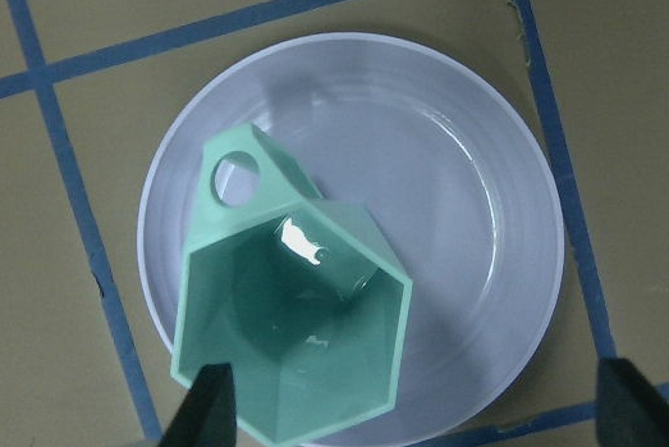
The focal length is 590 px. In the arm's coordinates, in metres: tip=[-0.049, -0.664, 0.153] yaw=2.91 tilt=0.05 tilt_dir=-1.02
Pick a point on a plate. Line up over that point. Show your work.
Plate: pixel (392, 126)
Where the gripper would land: (406, 317)
Offset right in the image ≈ -0.004 m
Offset up in the image ≈ 0.065 m
Image right, in the arm's axes = (cos(yaw), sin(yaw)) = (cos(2.91), sin(2.91)) = (-0.973, 0.230)
Image up, in the arm's axes = (-sin(yaw), cos(yaw)) = (-0.230, -0.973)
Move = offset right × image right + offset up × image up = -0.004 × (-0.973, 0.230) + 0.065 × (-0.230, -0.973) = (-0.011, -0.064) m
Goal = tip + move = (-0.049, -0.664) + (-0.011, -0.064) = (-0.060, -0.728) m
Length of the move = √((-0.011)² + (-0.064)²) = 0.065 m
Lined up to begin with (within 0.02 m)? 0.065 ≥ 0.02, so no
